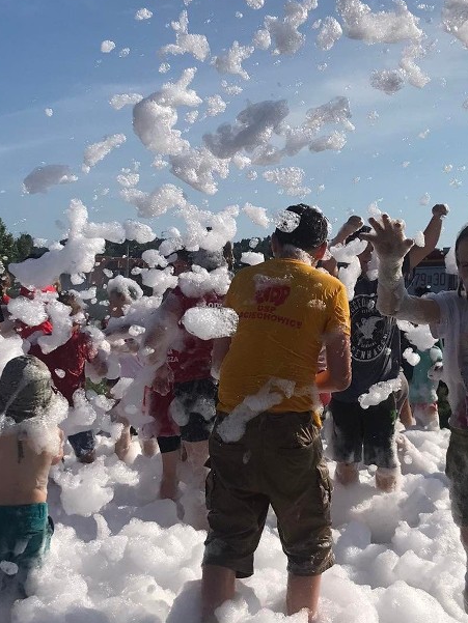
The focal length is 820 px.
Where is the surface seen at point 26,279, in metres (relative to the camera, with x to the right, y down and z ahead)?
(-1.29, -0.20, 5.15)

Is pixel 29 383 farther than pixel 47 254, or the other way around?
pixel 47 254

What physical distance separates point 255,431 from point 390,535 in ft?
7.34

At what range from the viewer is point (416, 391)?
9.03m

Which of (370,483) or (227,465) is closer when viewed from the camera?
(227,465)

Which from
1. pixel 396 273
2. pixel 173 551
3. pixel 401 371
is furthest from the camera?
pixel 401 371

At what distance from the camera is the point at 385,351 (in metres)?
5.98

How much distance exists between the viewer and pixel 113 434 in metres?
8.02

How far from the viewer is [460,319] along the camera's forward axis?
322cm

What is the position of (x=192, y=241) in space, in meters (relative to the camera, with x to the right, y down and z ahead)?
(-0.27, -0.46, 5.34)

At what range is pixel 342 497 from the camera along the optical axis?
5.90m

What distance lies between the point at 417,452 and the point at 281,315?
4323 mm

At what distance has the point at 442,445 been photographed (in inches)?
312

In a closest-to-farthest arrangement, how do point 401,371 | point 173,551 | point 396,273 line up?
point 396,273 → point 173,551 → point 401,371

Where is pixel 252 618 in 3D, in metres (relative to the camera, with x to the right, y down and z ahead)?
(0.08, 1.24, 3.38)

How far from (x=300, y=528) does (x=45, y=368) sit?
1.39 metres

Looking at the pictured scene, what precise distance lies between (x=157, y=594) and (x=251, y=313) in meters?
1.50

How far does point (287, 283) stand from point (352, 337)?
8.68 ft

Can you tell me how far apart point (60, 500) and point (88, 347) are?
1237 mm

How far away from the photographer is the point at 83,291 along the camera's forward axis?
7.19 metres

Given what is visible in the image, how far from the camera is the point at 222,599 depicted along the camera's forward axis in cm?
345

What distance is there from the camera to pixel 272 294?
3557 mm

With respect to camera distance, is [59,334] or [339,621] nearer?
[339,621]
